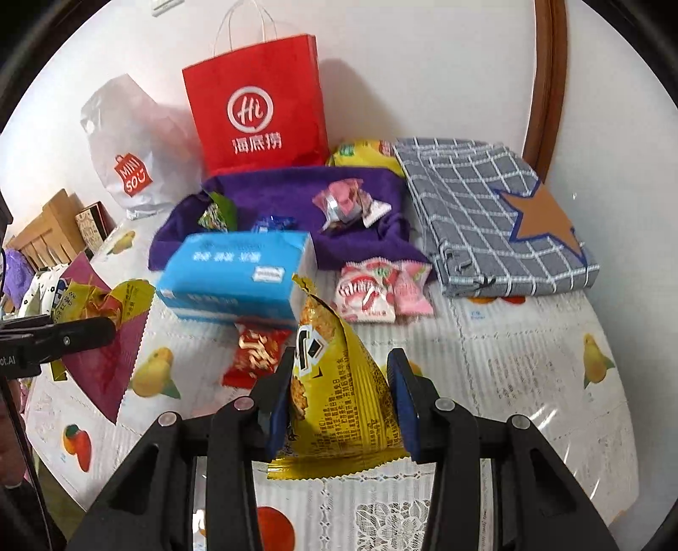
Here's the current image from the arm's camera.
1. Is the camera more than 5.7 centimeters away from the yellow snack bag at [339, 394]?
yes
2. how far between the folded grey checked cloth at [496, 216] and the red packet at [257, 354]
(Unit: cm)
35.2 centimeters
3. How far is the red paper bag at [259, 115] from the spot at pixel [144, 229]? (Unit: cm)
31.6 centimeters
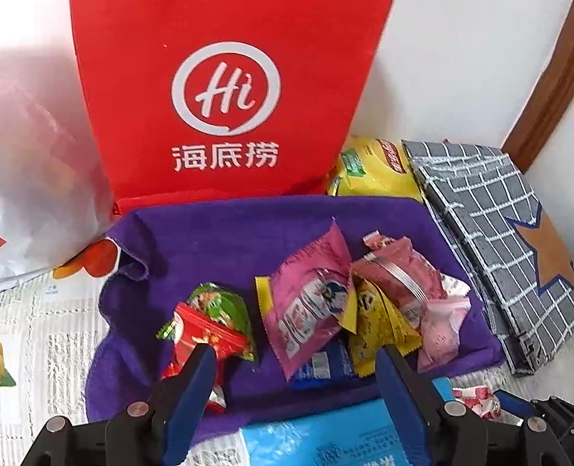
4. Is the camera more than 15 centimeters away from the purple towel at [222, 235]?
yes
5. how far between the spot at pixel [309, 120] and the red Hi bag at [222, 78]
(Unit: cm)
8.6 centimeters
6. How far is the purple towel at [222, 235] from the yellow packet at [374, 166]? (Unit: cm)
20.6 centimeters
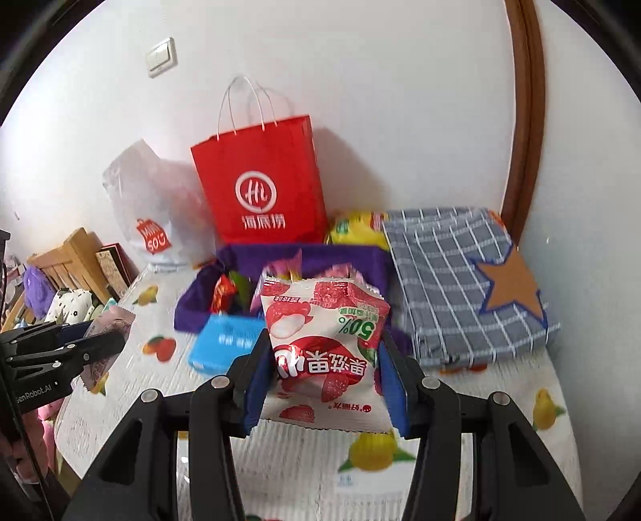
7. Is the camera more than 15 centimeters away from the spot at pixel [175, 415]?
no
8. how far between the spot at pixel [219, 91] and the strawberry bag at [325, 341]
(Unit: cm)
58.3 centimeters
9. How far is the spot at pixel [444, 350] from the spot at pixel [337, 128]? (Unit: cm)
46.0 centimeters
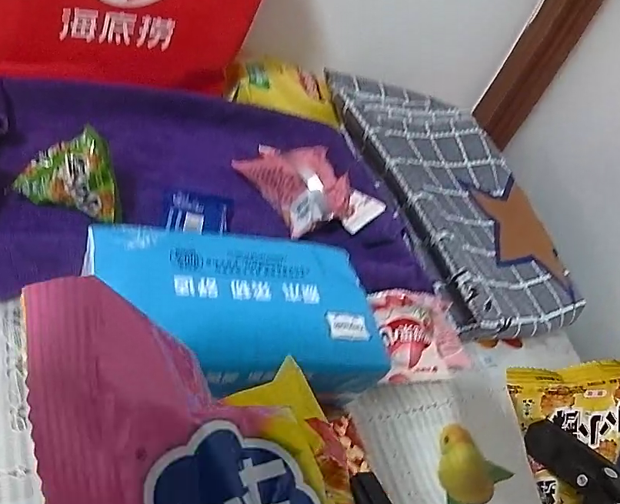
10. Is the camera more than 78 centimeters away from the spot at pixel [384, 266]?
no
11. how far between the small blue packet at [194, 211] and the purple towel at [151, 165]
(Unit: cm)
8.1 centimeters
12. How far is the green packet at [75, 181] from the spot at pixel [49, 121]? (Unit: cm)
12.6 centimeters
